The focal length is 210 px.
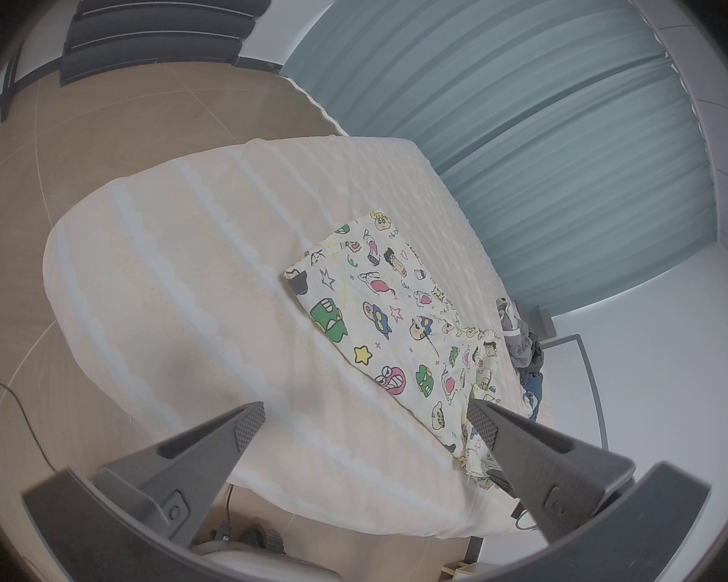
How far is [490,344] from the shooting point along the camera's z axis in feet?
1.782

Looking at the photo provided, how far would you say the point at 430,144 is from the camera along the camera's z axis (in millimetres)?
1293

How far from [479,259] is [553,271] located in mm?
1078

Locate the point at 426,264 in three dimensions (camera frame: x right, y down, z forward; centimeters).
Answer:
(14.5, -6.1, 48.7)

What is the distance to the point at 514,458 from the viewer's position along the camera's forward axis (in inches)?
1.95

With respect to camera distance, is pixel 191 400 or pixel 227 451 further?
pixel 191 400

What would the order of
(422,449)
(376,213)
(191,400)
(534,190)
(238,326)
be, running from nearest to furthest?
(191,400) < (238,326) < (422,449) < (376,213) < (534,190)

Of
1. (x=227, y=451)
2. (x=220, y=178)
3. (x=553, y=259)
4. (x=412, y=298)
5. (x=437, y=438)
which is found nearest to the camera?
(x=227, y=451)

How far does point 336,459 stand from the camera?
0.567 feet

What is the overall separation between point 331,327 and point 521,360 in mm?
907

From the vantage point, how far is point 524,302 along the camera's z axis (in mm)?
1718

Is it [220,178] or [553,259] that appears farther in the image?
[553,259]

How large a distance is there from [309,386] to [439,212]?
79.7cm

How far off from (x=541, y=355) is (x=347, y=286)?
1097 mm

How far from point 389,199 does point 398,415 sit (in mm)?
458

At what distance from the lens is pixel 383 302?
0.310m

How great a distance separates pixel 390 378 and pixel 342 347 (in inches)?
2.80

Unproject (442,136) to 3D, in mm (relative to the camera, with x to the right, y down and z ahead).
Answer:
(535, -1064, 1233)

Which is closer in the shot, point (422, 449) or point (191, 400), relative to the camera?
point (191, 400)

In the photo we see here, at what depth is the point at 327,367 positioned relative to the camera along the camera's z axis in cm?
20.7

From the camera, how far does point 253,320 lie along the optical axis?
175 mm

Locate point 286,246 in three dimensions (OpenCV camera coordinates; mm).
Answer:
(-88, -52, 236)

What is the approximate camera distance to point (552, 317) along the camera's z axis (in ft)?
5.482
